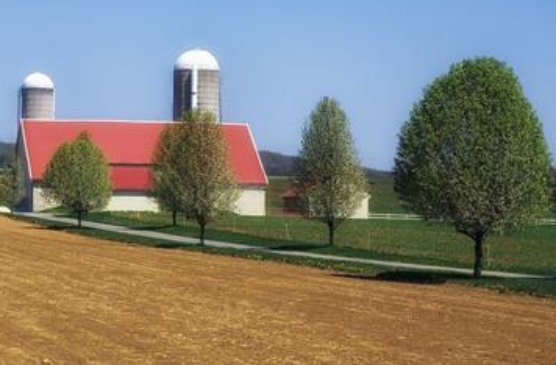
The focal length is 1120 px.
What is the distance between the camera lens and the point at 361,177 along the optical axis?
5423 cm

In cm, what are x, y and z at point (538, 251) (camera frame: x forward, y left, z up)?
(5515, -1234, -329)

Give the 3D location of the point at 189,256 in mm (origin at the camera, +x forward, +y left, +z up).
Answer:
(48648, 3838, -3229)

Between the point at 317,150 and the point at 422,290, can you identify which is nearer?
the point at 422,290

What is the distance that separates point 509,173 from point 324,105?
1825 cm

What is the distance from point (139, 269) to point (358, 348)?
19131 millimetres

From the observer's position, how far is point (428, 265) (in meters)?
45.0

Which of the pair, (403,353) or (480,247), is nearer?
(403,353)

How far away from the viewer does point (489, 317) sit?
92.5 ft

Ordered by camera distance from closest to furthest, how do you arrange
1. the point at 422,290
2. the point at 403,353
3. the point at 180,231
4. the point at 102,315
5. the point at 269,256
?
1. the point at 403,353
2. the point at 102,315
3. the point at 422,290
4. the point at 269,256
5. the point at 180,231

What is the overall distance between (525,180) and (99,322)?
1810 centimetres

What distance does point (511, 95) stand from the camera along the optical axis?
3837cm

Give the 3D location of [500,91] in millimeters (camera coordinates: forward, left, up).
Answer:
(38387, -7434, 3085)

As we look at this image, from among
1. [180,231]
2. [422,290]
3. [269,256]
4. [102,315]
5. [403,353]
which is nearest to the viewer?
[403,353]

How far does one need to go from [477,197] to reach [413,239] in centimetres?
2642

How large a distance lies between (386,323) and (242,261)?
20805mm

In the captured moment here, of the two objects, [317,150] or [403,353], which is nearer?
[403,353]

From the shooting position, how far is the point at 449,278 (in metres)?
39.5

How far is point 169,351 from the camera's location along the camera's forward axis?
20.9 metres

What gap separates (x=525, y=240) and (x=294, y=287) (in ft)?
108

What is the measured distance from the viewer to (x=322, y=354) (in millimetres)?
21153

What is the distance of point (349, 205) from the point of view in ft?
176

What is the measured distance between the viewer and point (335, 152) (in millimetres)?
53665
